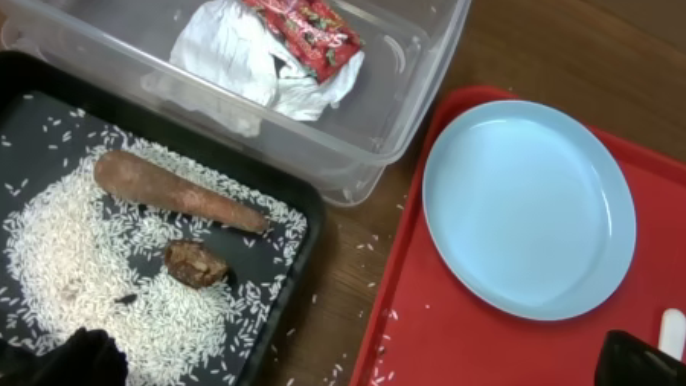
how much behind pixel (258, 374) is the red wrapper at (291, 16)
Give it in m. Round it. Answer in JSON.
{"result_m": 0.06}
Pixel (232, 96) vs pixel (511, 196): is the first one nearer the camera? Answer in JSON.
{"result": true}
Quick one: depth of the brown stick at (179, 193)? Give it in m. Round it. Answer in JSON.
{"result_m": 0.36}
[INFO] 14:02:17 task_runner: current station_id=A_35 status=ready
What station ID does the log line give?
A_35
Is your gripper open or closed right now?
It's open.
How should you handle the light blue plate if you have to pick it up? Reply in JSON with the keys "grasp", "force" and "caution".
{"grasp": "pinch the rim from one side", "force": "gentle but firm", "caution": "keep it level and lift slowly so it doesn't slip"}
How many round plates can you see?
I can see one round plate.
